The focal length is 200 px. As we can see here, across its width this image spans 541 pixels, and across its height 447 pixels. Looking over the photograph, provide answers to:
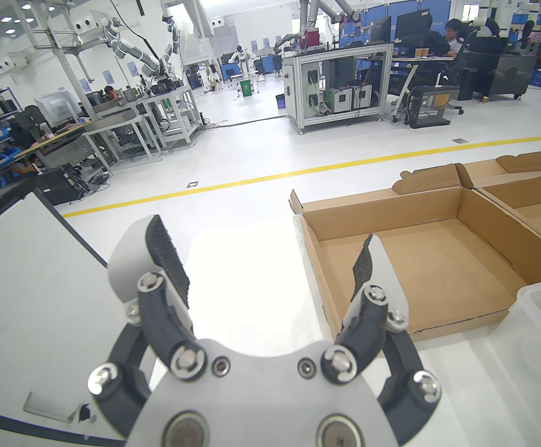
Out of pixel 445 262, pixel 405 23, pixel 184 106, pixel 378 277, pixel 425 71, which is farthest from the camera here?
pixel 184 106

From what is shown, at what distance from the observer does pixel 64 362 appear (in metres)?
0.37

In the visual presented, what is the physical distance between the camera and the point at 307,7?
2460 millimetres

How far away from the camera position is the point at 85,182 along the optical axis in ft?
9.03

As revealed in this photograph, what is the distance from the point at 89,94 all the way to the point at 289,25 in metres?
4.50

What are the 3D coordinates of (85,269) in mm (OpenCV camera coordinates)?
(-442, 106, 479)

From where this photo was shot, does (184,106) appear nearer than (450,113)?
No

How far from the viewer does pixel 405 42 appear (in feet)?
7.40

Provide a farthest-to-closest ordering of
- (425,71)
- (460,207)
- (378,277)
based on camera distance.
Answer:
(425,71)
(460,207)
(378,277)

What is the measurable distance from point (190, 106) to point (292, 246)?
4382 mm

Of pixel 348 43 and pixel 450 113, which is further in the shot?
pixel 348 43

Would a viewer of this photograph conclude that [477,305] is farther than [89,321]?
No

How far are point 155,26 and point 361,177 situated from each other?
4972mm

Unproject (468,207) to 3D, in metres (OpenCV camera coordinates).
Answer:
(0.383, -0.036, 0.354)

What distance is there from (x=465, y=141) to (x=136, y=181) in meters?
3.93

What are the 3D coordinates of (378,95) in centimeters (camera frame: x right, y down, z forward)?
(158.1, -179.8, 267.2)

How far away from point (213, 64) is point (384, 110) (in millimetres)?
5431

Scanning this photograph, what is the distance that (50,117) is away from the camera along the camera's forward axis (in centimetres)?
262.9

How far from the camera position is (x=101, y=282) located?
0.52 meters

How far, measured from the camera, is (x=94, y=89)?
3500 millimetres

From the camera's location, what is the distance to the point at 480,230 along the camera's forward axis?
33.5 centimetres

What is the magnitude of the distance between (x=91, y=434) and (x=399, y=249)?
621 millimetres

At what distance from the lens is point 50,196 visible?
249.9cm
